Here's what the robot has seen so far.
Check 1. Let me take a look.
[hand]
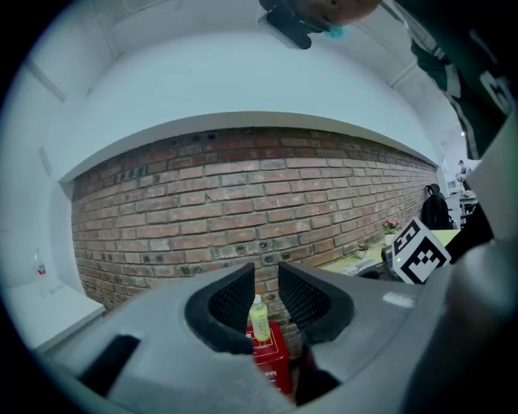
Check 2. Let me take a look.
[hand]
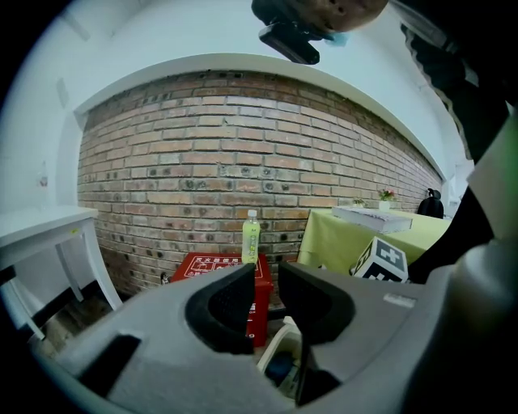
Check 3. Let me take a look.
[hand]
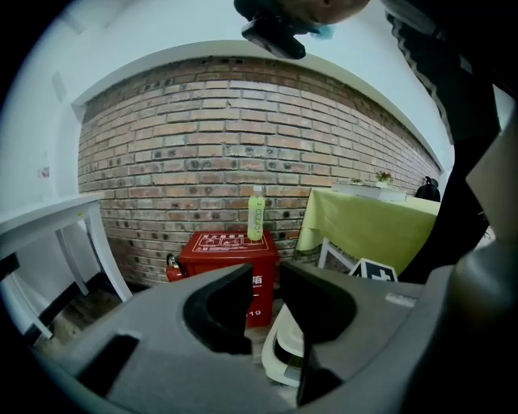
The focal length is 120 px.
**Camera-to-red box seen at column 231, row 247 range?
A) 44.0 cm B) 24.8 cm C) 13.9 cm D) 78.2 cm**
A)

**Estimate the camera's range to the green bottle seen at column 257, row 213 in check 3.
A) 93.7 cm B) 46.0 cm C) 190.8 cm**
B)

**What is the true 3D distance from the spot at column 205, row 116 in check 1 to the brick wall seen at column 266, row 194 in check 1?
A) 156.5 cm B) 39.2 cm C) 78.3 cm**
B)

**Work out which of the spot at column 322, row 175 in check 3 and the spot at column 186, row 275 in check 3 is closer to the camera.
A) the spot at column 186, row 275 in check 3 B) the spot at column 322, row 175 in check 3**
A)

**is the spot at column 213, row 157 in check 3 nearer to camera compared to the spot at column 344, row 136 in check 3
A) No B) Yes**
B)

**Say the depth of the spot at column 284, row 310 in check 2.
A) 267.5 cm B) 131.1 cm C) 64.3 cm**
C)

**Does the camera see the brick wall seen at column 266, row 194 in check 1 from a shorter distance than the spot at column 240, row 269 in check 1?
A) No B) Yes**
A)

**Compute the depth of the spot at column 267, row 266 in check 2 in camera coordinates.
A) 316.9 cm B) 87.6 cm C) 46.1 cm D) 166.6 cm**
C)

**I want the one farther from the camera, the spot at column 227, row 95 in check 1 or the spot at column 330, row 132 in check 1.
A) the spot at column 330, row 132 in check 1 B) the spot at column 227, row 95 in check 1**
A)

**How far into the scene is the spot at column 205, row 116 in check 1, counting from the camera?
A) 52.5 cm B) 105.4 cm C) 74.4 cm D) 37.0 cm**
D)

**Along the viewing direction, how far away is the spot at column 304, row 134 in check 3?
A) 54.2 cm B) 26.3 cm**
A)

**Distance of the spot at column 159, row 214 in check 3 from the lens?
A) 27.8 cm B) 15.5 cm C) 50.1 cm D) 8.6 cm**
C)

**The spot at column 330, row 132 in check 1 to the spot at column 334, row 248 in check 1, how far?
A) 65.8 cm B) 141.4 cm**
A)

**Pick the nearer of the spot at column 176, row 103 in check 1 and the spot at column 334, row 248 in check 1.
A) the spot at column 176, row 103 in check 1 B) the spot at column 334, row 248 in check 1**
A)

